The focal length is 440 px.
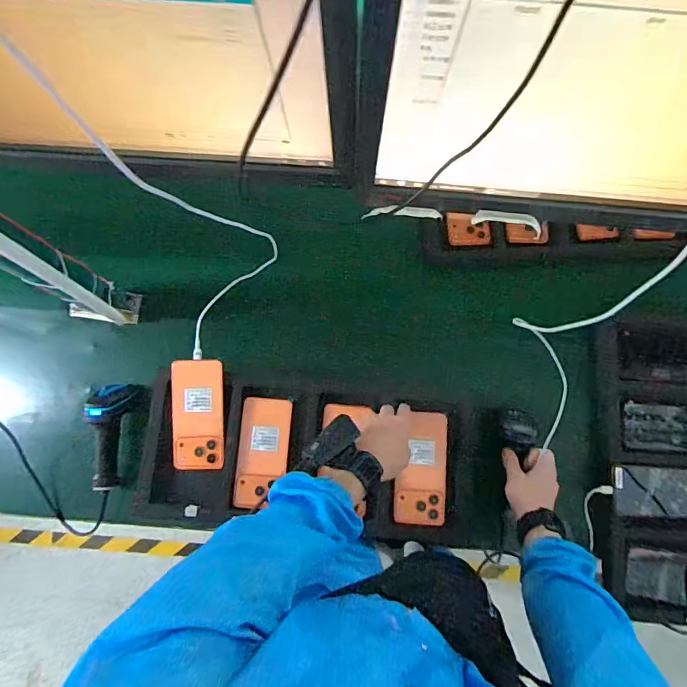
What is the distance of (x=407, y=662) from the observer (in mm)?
369

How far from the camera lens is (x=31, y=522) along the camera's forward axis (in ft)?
4.729

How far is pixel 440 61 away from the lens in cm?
21.4

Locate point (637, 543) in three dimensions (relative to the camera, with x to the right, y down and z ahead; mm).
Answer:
(452, 308, 676)

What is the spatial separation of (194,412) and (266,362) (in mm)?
131

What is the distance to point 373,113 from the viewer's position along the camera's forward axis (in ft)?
0.845

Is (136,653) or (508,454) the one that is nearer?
(136,653)

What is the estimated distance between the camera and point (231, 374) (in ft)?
2.221

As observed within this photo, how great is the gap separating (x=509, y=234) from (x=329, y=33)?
677mm

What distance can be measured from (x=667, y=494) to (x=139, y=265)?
37.54 inches

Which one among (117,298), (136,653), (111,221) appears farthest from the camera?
(117,298)

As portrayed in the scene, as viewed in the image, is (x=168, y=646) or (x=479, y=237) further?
(x=479, y=237)

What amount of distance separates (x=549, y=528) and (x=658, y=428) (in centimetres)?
31.7

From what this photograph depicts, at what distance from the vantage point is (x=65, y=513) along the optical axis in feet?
2.428

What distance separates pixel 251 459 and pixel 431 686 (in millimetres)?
393

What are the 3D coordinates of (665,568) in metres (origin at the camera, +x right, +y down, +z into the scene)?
(0.489, 0.342, 0.668)

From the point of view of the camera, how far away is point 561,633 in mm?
444

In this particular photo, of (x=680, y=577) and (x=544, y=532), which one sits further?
(x=680, y=577)

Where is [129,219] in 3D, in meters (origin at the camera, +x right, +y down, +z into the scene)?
(-0.349, -0.203, 0.718)

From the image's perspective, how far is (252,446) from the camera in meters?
0.670

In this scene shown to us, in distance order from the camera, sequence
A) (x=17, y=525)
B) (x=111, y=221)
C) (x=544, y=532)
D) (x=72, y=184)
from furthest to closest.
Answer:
(x=17, y=525), (x=111, y=221), (x=72, y=184), (x=544, y=532)

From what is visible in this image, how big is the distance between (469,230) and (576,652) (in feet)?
2.082

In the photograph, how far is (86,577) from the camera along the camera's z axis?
4.592 feet
